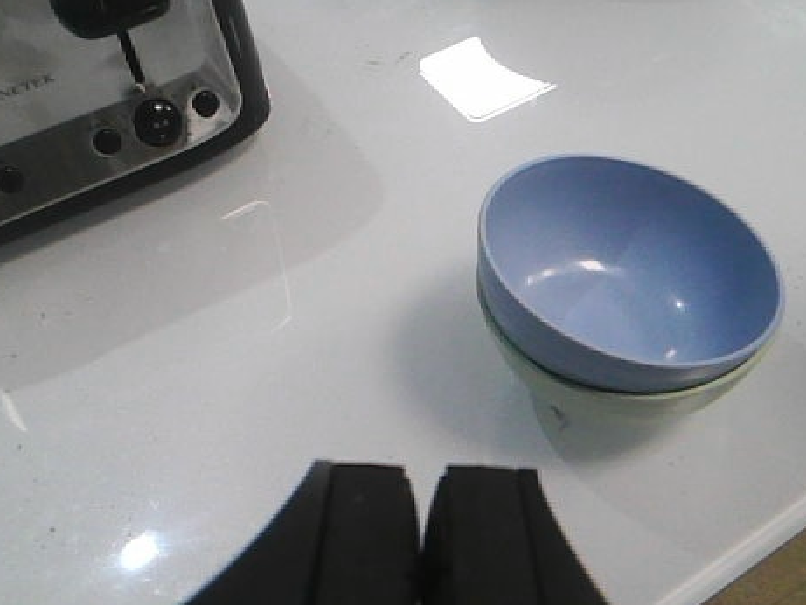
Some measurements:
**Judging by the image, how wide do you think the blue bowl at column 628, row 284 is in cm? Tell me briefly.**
Looks like 13.2 cm.

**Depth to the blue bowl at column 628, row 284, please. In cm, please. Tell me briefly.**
Maybe 42.9 cm.

